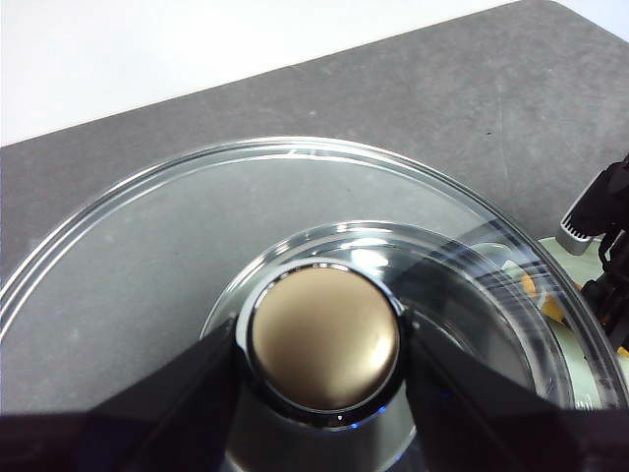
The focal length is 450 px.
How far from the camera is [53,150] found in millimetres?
631

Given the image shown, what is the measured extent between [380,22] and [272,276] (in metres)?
0.749

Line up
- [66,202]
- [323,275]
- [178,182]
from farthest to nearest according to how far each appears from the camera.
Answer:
[66,202] → [178,182] → [323,275]

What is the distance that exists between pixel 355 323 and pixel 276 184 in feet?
1.275

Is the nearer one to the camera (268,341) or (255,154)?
(268,341)

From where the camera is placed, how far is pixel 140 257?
0.486 m

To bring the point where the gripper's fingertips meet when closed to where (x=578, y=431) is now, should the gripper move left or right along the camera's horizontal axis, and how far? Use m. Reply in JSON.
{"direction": "right", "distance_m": 0.031}

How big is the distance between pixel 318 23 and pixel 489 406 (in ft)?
2.359

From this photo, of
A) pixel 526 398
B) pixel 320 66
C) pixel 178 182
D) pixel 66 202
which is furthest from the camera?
pixel 320 66

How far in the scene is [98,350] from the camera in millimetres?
445

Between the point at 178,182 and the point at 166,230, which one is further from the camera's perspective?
the point at 166,230

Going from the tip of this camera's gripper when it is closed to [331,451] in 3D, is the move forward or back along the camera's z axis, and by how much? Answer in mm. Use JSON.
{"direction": "back", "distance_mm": 19}

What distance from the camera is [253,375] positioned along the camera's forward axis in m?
0.100

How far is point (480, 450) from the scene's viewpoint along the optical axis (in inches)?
3.05

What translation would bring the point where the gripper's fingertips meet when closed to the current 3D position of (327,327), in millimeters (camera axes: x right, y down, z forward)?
(1, -6, -29)

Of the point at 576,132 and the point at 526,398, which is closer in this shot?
the point at 526,398

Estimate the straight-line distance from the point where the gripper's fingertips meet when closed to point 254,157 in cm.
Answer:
9.7

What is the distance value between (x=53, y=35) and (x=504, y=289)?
0.602 meters

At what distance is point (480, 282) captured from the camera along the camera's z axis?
7.36 inches

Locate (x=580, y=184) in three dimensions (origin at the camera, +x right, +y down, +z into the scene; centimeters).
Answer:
(33.6, -6.8, 58.3)

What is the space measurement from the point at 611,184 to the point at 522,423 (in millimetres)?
306

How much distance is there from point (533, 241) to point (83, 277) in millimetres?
468

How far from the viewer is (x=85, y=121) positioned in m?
0.641

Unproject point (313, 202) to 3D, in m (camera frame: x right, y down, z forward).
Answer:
(-0.009, -0.035, 0.456)

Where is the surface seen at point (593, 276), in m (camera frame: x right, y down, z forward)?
(0.282, 0.042, 0.467)

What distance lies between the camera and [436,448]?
0.098 m

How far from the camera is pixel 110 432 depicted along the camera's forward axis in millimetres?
61
